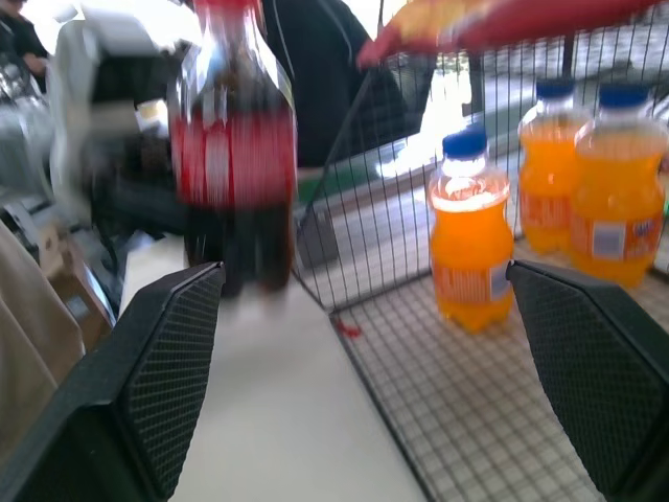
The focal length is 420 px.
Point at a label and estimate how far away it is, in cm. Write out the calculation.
Position in the image: (237, 161)
Opposite edges: (174, 166), (296, 154)
Span in the image = √((296 − 174)² + (166 − 154)²) = 123 px
Actual span ≈ 5.2 cm
Depth = focal length × actual span / span in the image = 420 × 5.2 / 123 = 17.8 cm
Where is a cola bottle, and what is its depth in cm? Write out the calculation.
Position in the image: (233, 135)
Opposite edges: (173, 149), (295, 144)
Span in the image = √((295 − 173)² + (149 − 144)²) = 122 px
Actual span ≈ 5.2 cm
Depth = focal length × actual span / span in the image = 420 × 5.2 / 122 = 17.9 cm
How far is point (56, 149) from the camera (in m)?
0.193
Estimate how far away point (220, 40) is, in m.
0.166
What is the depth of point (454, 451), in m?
0.255
